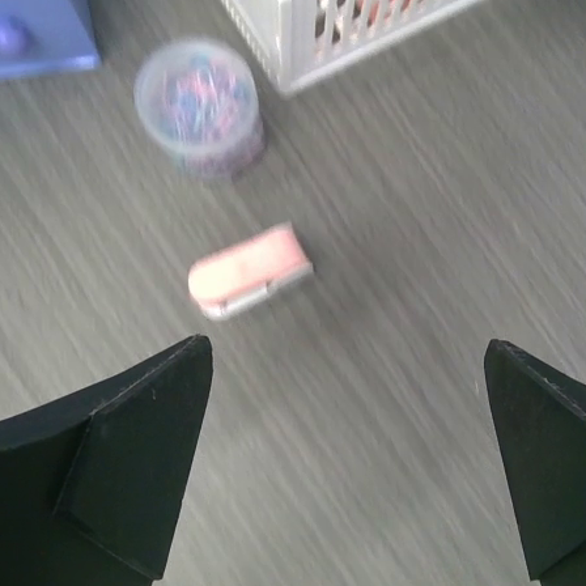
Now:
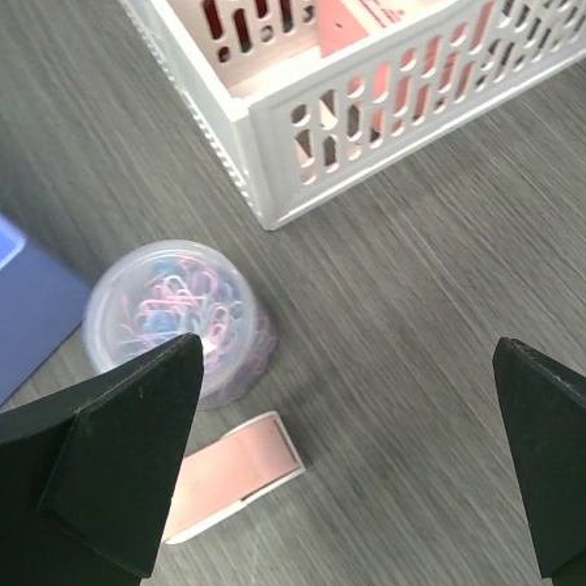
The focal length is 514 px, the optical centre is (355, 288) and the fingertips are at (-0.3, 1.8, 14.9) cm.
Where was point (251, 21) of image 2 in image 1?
out of view
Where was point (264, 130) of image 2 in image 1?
[298, 11]
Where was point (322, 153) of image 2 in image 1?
[331, 33]
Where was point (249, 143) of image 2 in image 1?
[286, 21]
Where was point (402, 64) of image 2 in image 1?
out of view
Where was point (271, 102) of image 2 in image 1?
out of view
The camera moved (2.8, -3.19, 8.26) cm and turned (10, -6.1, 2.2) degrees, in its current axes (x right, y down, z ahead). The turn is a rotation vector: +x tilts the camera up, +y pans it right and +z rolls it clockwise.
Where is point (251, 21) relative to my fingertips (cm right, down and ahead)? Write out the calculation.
Match in image 1: out of view, so can't triangulate
Estimated depth ≈ 24.1 cm
Right of the camera = (x - centre x) · depth / focal length = (251 - 355) · 24.1 / 514 = -4.9 cm
Down from the camera = (y - centre y) · depth / focal length = (21 - 288) · 24.1 / 514 = -12.5 cm
From the fingertips = (right, down, depth) - fingertips = (-4.9, -12.5, 24.1) - (-0.3, 1.8, 14.9) = (-4.6, -14.3, 9.2) cm
Would the fingertips close on that exact spot? no
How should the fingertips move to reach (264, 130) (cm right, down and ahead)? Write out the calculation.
Match in image 1: (298, 11)
Lens distortion: small
Corrected for the turn = (298, 11) rotated by (-10, 6.1, -2.2) degrees = (347, 120)
Parallax in x = 347 - 264 = 83 px
Pixels from centre = 347 - 355 = -8 px
Depth = (focal length · move right - pixels from centre · move ahead) / parallax = (514 · 2.8 - (-8) · 8.26) / 83 = (1439.2 - (-66.08)) / 83 = 1505.28 / 83 = 18.1 cm
Right of the camera = (x - centre x) · depth / focal length = (264 - 355) · 18.1 / 514 = -3.2 cm
Down from the camera = (y - centre y) · depth / focal length = (130 - 288) · 18.1 / 514 = -5.6 cm
From the fingertips = (right, down, depth) - fingertips = (-3.2, -5.6, 18.1) - (-0.3, 1.8, 14.9) = (-2.9, -7.4, 3.2) cm
Would the fingertips close on that exact spot? no
